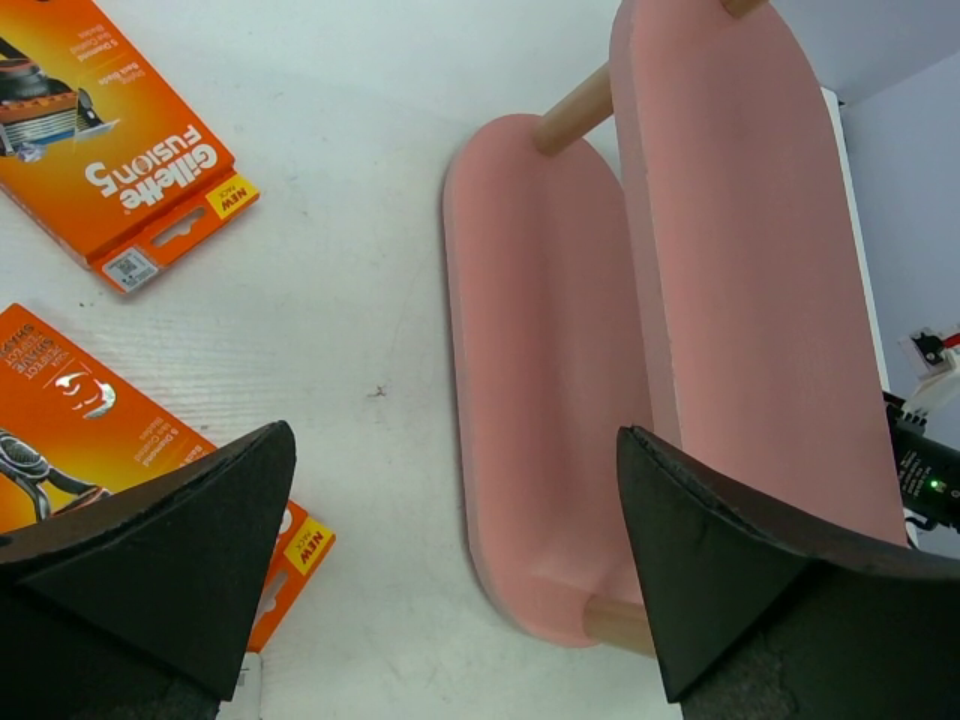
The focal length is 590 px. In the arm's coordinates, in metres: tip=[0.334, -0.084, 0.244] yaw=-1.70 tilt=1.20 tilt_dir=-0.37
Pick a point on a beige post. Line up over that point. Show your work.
Beige post: pixel (615, 623)
Where the gripper would land: (265, 474)
Error right in the picture ≈ 0.216 m
Error up in the picture ≈ -0.089 m
Picture right, in the arm's axes = (cos(yaw), sin(yaw)) = (cos(-1.70), sin(-1.70)) = (-0.129, -0.992)
Picture up, in the arm's axes = (-sin(yaw), cos(yaw)) = (0.992, -0.129)
Move = error right × picture right + error up × picture up = 0.216 × (-0.129, -0.992) + (-0.089) × (0.992, -0.129) = (-0.116, -0.203) m
New position = tip + move = (0.334, -0.084) + (-0.116, -0.203) = (0.218, -0.287) m
Length of the move = √((-0.116)² + (-0.203)²) = 0.234 m
Lined up before the move (within 0.02 m)? 0.234 ≥ 0.02, so no
